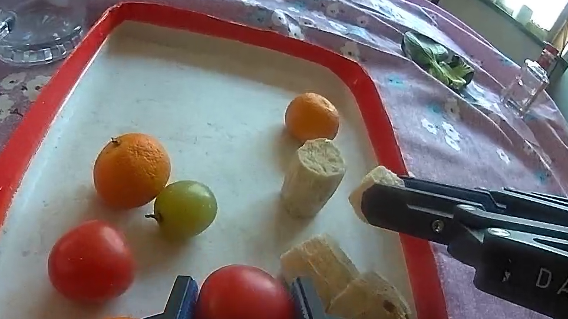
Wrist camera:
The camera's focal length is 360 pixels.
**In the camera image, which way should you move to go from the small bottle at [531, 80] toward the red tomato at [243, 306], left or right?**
left

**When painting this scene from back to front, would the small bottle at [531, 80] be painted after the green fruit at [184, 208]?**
no

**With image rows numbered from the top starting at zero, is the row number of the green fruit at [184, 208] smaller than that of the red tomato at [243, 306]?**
yes

